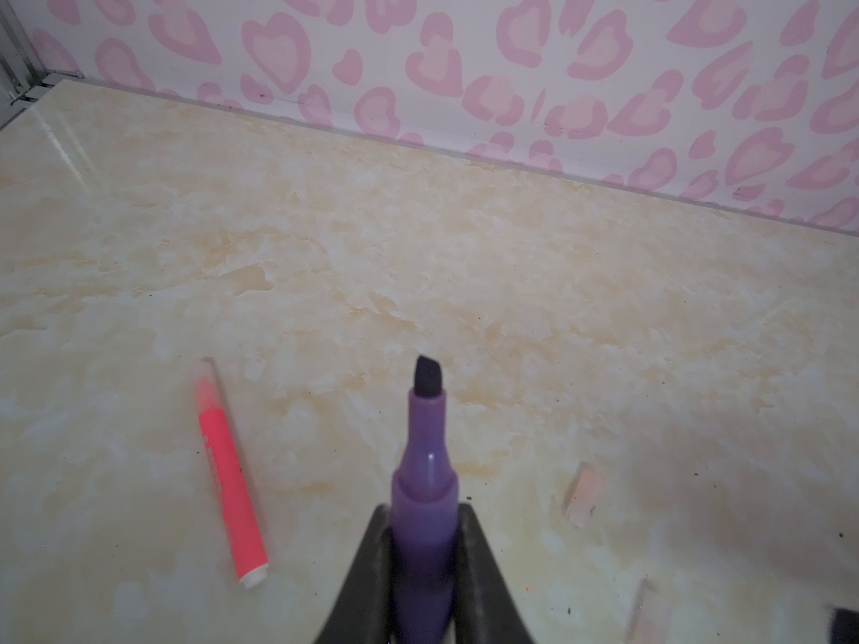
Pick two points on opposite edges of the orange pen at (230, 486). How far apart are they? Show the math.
Physical span: about 14.1 cm
Opposite edges: (199, 361), (256, 584)
Apparent span = sqrt((256 - 199)^2 + (584 - 361)^2) = 230 px
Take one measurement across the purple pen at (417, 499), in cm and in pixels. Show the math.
Physical span: about 1.3 cm
Opposite edges: (391, 499), (457, 500)
Apparent span = sqrt((457 - 391)^2 + (500 - 499)^2) = 66 px
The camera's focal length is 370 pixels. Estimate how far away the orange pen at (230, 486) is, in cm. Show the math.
Distance from the camera = focal length * physical span / apparent span = 370 * 14.1 / 230 = 22.7 cm
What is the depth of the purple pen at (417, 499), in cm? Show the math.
Distance from the camera = focal length * physical span / apparent span = 370 * 1.3 / 66 = 7.3 cm
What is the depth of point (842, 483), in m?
0.302
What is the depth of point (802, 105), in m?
0.431
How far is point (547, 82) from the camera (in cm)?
42.6
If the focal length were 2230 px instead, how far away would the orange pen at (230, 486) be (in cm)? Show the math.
Distance from the camera = focal length * physical span / apparent span = 2230 * 14.1 / 230 = 136.7 cm
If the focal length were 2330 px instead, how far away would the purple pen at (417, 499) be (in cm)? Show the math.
Distance from the camera = focal length * physical span / apparent span = 2330 * 1.3 / 66 = 45.9 cm
